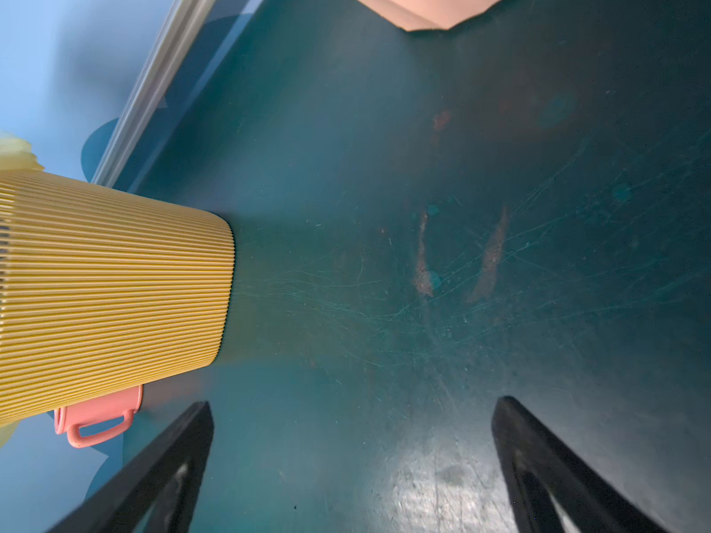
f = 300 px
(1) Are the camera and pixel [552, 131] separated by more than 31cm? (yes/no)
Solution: No
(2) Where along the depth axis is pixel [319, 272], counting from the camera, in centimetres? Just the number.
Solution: 28.5
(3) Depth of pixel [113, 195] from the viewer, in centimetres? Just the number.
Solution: 30.5
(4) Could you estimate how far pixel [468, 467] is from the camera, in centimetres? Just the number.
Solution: 19.4
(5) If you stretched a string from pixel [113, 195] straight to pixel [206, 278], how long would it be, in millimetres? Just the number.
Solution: 125
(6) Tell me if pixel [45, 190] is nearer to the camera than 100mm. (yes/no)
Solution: No
